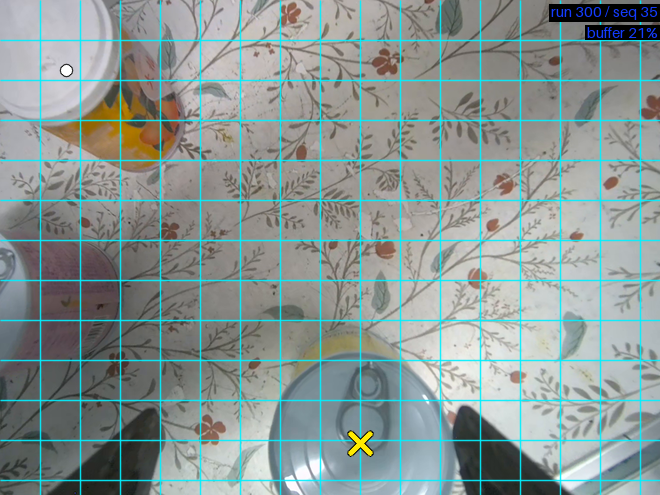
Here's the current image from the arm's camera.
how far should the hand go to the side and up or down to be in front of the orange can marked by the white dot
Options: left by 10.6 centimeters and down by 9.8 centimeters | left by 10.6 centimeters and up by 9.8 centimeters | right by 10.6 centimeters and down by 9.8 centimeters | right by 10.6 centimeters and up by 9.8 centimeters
left by 10.6 centimeters and up by 9.8 centimeters
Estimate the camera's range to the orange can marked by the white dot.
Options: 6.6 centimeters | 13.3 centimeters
13.3 centimeters
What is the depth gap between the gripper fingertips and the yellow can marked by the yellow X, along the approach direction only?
1.5 centimeters
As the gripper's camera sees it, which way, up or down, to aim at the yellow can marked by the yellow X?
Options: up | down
down
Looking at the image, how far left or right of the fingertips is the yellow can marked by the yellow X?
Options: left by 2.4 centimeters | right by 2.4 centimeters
right by 2.4 centimeters
